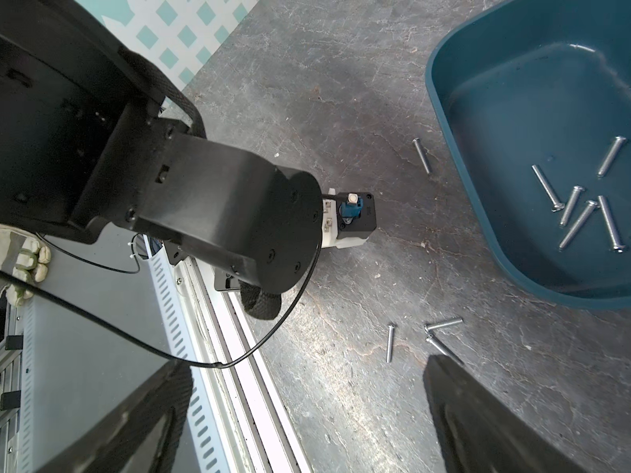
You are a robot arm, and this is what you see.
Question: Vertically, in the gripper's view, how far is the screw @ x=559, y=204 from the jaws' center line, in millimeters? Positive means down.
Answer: -4

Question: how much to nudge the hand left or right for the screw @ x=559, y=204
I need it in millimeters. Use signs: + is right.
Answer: 214

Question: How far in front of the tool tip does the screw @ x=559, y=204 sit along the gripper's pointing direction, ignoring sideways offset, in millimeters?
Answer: 151

